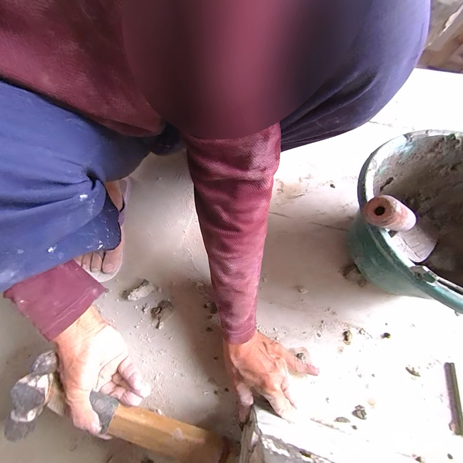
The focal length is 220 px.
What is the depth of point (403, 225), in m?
0.285
